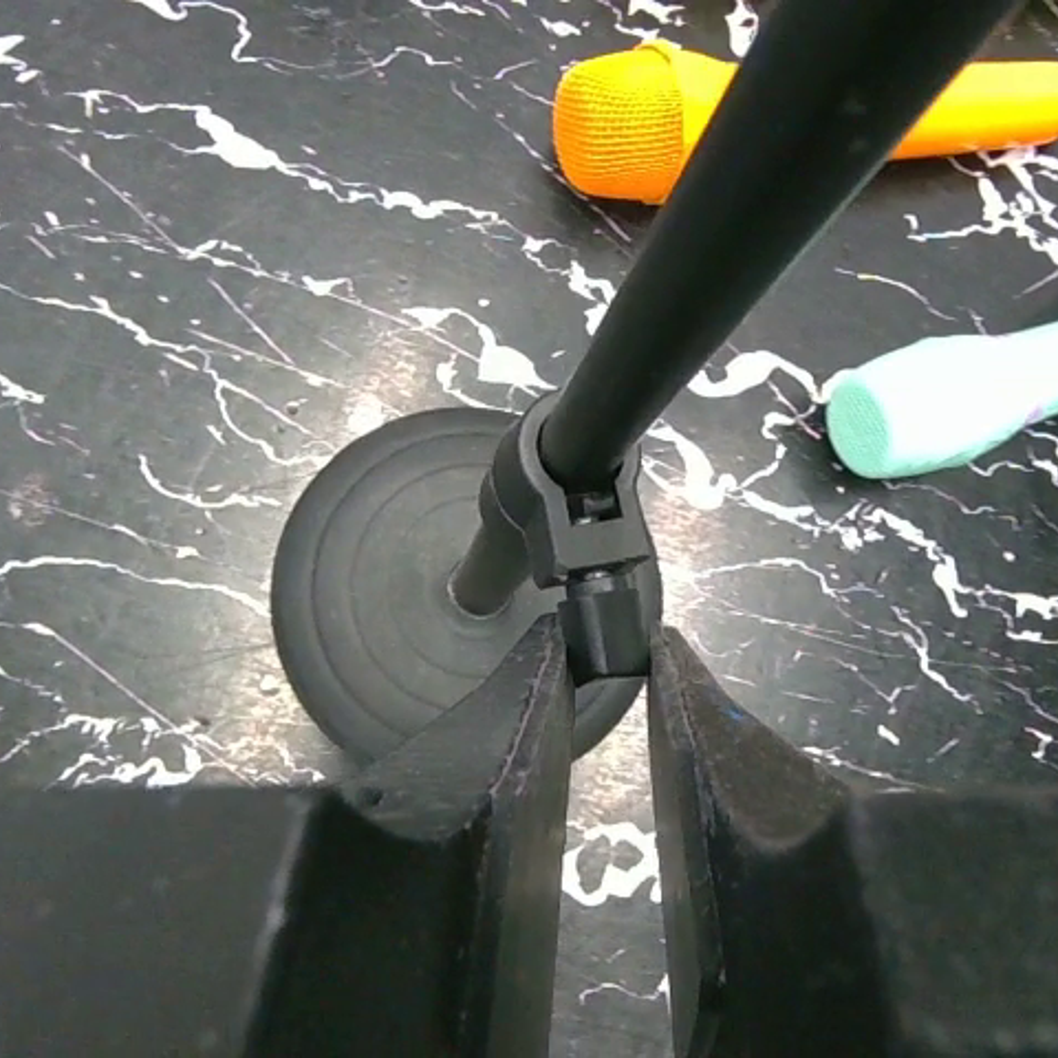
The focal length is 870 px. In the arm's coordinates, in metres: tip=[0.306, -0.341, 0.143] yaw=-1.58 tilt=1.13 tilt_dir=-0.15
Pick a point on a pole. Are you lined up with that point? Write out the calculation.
Pole: pixel (840, 76)
Spot straight below the gripper: (497, 683)
Gap right in the picture ≈ -0.016 m, after correcting for the viewing angle (in raw pixels, the point is right of the landing spot)
Gap up in the picture ≈ 0.023 m
Picture right, in the arm's axes = (cos(yaw), sin(yaw)) = (cos(-1.58), sin(-1.58)) = (-0.009, -1.000)
Picture up, in the arm's axes = (-sin(yaw), cos(yaw)) = (1.000, -0.009)
Move = gap right × picture right + gap up × picture up = -0.016 × (-0.009, -1.000) + 0.023 × (1.000, -0.009) = (0.023, 0.016) m
Target = tip + move = (0.306, -0.341) + (0.023, 0.016) = (0.329, -0.325) m
Length of the move = √(0.023² + 0.016²) = 0.028 m
Lined up (within 0.02 m)? 0.028 ≥ 0.02, so no
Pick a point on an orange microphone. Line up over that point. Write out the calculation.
Orange microphone: pixel (633, 109)
Spot straight below the gripper: (497, 683)
Gap right in the picture ≈ 0.028 m
Gap up in the picture ≈ 0.173 m
Picture right, in the arm's axes = (cos(yaw), sin(yaw)) = (cos(-1.58), sin(-1.58)) = (-0.009, -1.000)
Picture up, in the arm's axes = (-sin(yaw), cos(yaw)) = (1.000, -0.009)
Move = gap right × picture right + gap up × picture up = 0.028 × (-0.009, -1.000) + 0.173 × (1.000, -0.009) = (0.173, -0.030) m
Target = tip + move = (0.306, -0.341) + (0.173, -0.030) = (0.479, -0.371) m
Length of the move = √(0.173² + (-0.030)²) = 0.176 m
Lined up already (within 0.02 m)? 0.176 ≥ 0.02, so no
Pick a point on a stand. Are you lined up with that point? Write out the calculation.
Stand: pixel (395, 616)
Spot straight below the gripper: (497, 683)
Gap right in the picture ≈ -0.032 m
Gap up in the picture ≈ 0.019 m
Picture right, in the arm's axes = (cos(yaw), sin(yaw)) = (cos(-1.58), sin(-1.58)) = (-0.009, -1.000)
Picture up, in the arm's axes = (-sin(yaw), cos(yaw)) = (1.000, -0.009)
Move = gap right × picture right + gap up × picture up = -0.032 × (-0.009, -1.000) + 0.019 × (1.000, -0.009) = (0.019, 0.032) m
Target = tip + move = (0.306, -0.341) + (0.019, 0.032) = (0.325, -0.309) m
Length of the move = √(0.019² + 0.032²) = 0.037 m
Lined up (within 0.02 m)? 0.037 ≥ 0.02, so no
